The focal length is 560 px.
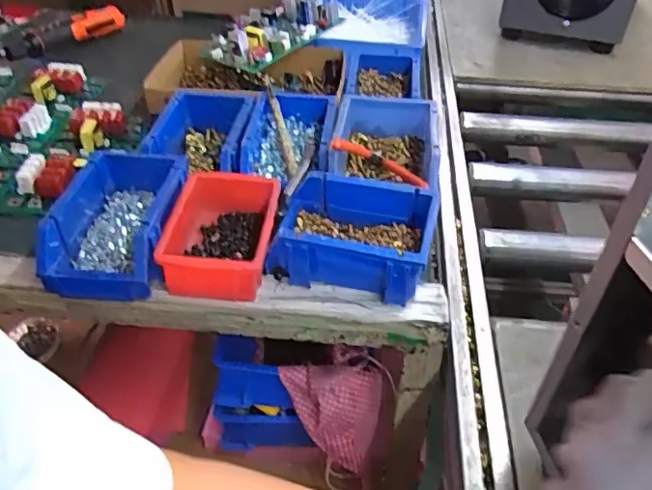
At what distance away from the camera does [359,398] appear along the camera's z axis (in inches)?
26.35

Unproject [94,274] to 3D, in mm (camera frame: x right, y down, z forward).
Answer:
(-212, 27, 523)

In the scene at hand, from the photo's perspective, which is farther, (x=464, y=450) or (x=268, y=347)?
(x=268, y=347)

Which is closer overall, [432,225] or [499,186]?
[432,225]

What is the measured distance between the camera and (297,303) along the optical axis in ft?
1.782

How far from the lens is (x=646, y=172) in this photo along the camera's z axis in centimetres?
27.8

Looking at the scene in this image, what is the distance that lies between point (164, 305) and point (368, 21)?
27.34 inches

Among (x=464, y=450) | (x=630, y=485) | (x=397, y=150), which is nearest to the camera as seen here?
(x=630, y=485)

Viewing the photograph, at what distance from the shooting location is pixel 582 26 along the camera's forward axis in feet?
3.392

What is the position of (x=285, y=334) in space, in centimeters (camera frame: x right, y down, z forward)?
(-4.0, 8.9, 55.6)

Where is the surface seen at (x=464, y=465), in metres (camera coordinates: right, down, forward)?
(0.114, 0.181, 0.456)

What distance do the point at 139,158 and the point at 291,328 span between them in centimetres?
24.9

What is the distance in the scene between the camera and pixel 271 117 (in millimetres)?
736

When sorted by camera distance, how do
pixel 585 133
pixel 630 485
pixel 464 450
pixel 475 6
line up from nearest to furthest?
1. pixel 630 485
2. pixel 464 450
3. pixel 585 133
4. pixel 475 6

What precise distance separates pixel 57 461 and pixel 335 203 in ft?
1.235

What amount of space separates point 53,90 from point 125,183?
324 millimetres

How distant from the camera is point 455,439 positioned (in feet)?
1.561

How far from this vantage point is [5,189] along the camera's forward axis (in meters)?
0.680

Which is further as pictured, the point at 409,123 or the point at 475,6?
the point at 475,6

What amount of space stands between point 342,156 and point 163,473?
18.26 inches

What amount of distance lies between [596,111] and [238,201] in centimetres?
73.8

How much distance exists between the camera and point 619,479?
0.769 ft

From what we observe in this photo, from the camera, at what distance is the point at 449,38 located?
1.170 meters
